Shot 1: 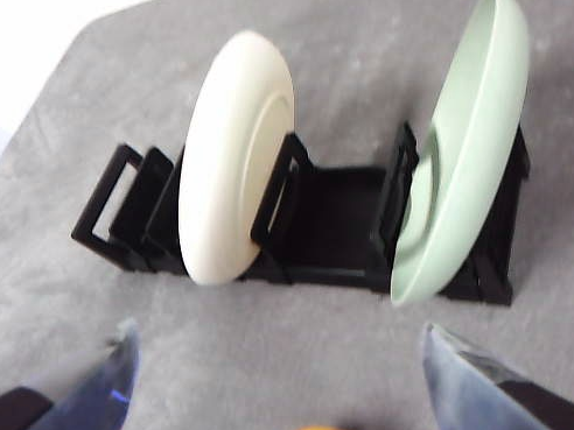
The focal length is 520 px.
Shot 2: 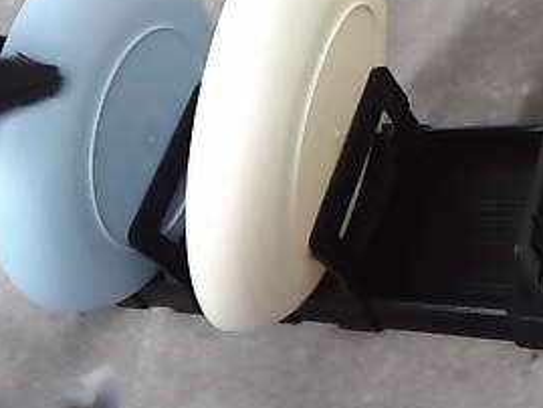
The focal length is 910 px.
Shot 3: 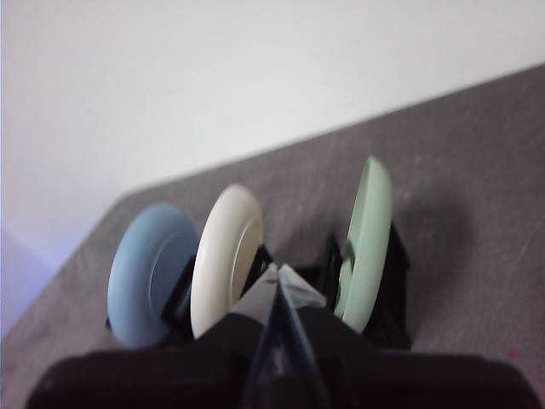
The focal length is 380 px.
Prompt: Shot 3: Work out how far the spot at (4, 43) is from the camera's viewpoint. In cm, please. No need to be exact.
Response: About 87 centimetres.

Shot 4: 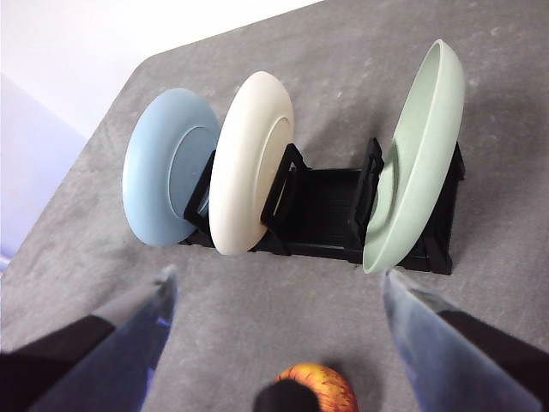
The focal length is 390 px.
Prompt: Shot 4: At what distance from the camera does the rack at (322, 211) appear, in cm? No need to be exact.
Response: Depth: 47 centimetres.

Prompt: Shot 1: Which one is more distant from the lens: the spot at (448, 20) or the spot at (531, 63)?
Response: That's the spot at (448, 20).

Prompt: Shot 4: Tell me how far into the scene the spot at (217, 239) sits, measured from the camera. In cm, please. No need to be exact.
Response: The camera is 36 centimetres from the spot at (217, 239).

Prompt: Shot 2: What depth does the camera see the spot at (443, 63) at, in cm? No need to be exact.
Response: 53 centimetres, roughly.

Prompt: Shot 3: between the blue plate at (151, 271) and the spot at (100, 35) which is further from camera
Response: The spot at (100, 35) is further.

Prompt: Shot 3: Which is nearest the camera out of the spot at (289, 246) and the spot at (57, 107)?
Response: The spot at (289, 246), I think.

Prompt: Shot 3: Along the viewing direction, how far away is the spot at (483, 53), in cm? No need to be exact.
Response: It's 65 centimetres away.

